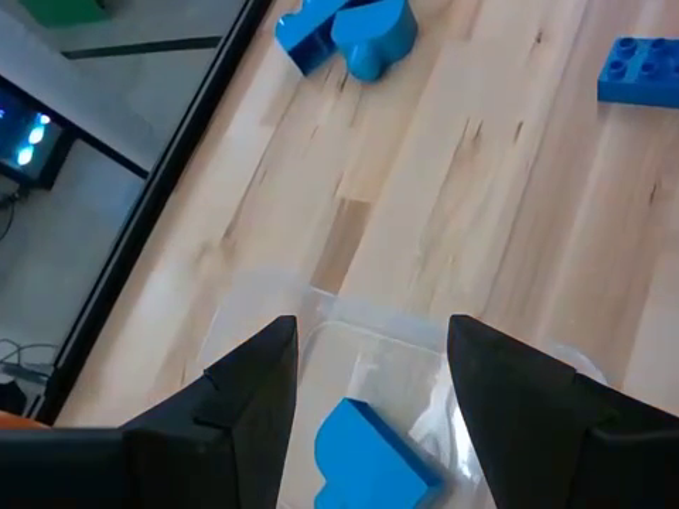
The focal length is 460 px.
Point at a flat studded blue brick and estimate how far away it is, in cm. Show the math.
Position in the image: (674, 71)
Edge pixels: (672, 108), (674, 39)
Apparent size = √((674 − 672)² + (108 − 39)²) = 69 px
Actual size ≈ 3.8 cm
Depth = focal length × actual size ÷ apparent size = 460 × 3.8 ÷ 69 = 25.3 cm
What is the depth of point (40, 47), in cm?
115.4
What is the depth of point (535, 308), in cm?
25.8
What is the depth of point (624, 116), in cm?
27.5
